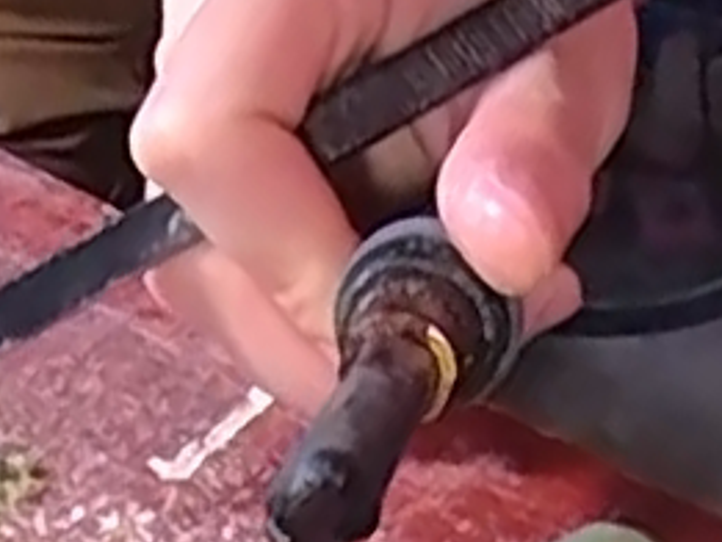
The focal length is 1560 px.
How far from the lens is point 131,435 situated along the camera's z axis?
0.754 ft

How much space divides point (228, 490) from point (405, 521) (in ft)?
0.08

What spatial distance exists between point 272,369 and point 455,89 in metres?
0.04

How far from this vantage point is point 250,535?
8.33 inches

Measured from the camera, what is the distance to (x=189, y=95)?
0.19 meters

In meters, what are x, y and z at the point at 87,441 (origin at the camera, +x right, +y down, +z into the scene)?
(-0.040, 0.025, 0.229)

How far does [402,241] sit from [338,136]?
0.090ft

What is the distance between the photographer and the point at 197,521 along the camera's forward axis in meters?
0.21

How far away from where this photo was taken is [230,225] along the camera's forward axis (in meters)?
0.19

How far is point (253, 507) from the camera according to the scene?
21.6 cm

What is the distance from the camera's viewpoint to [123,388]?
0.782 feet

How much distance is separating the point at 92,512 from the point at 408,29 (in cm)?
7.9

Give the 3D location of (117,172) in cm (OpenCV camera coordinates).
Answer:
(-10.7, -4.3, 69.3)

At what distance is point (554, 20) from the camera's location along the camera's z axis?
8.40 inches

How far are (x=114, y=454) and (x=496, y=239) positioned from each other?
79mm

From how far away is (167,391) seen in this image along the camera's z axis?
237 mm

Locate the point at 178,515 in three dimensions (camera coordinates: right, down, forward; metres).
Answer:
(-0.025, 0.034, 0.215)
